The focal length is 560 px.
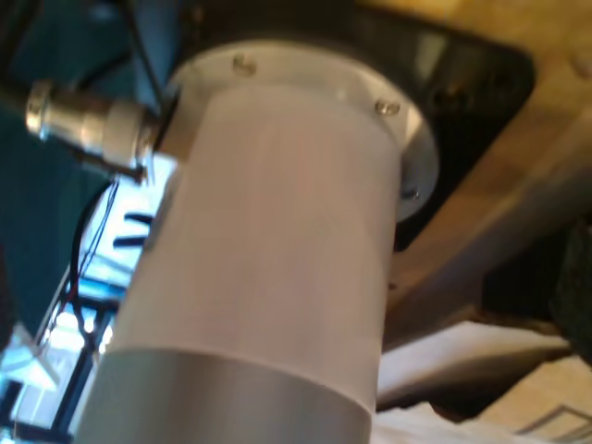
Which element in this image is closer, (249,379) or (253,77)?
(249,379)

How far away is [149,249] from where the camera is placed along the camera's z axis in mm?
178

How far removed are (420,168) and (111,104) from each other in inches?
4.64

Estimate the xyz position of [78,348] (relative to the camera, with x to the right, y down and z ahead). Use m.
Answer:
(-0.952, 0.542, 2.505)

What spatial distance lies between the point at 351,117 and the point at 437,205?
8.0 cm

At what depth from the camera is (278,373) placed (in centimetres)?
14.8

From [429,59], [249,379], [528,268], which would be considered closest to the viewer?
[249,379]

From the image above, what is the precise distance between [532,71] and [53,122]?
16.6 centimetres

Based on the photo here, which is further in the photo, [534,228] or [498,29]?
[534,228]

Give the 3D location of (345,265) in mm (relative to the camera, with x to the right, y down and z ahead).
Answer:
(16, 12, 172)

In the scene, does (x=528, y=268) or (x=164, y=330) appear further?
(x=528, y=268)

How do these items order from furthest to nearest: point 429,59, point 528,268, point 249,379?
point 528,268 → point 429,59 → point 249,379

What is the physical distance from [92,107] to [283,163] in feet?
0.254

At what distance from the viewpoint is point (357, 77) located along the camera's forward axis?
0.186 m

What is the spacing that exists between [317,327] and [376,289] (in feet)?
0.107

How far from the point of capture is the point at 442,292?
33.8 cm

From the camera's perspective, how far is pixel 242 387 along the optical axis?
0.144 m

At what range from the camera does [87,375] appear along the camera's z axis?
96.33 inches

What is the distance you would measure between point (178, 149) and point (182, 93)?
0.084 ft

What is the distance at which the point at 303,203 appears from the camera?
17.3cm

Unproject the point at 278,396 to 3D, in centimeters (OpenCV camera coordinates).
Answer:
(-0.4, 4.4, 14.6)

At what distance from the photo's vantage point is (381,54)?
18.7cm

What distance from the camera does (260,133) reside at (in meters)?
0.185
